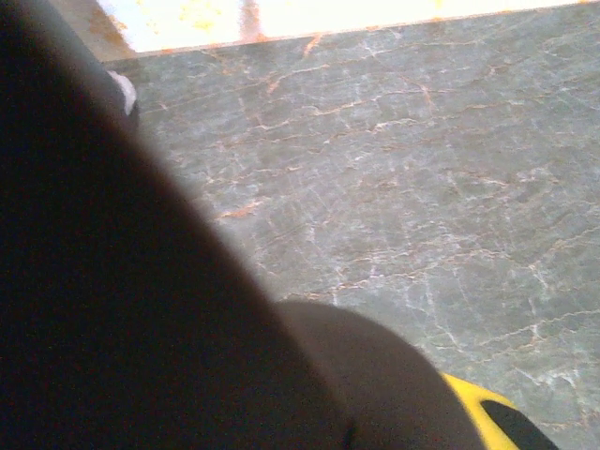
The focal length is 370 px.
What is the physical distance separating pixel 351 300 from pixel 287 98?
237 millimetres

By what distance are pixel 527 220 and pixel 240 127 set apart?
28.6 cm

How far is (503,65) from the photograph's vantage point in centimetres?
36.0

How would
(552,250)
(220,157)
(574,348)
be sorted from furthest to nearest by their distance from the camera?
(220,157)
(552,250)
(574,348)

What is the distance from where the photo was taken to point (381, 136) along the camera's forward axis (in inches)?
13.80

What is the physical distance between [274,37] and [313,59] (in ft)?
0.255

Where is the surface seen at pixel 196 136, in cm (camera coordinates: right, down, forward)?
(-11.9, -9.5, 40.6)

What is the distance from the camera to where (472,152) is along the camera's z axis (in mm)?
320

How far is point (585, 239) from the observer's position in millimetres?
265

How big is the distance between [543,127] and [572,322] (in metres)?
0.169

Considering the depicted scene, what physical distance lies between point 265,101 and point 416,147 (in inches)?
6.93

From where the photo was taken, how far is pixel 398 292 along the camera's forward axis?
27.6 cm

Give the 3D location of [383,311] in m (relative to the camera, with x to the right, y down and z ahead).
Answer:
(0.059, 0.067, 0.271)

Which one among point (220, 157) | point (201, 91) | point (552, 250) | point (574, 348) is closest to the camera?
point (574, 348)

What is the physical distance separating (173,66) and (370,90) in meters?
0.269

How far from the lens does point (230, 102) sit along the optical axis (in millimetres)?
420

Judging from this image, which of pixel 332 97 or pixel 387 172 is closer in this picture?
pixel 387 172

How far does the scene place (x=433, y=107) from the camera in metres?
0.354

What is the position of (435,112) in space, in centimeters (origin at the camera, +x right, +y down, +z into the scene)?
(12.6, -10.5, 35.0)

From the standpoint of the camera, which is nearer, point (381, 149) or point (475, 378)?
point (475, 378)

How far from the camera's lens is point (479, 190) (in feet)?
0.989

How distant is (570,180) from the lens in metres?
0.289

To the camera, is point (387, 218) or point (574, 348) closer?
point (574, 348)
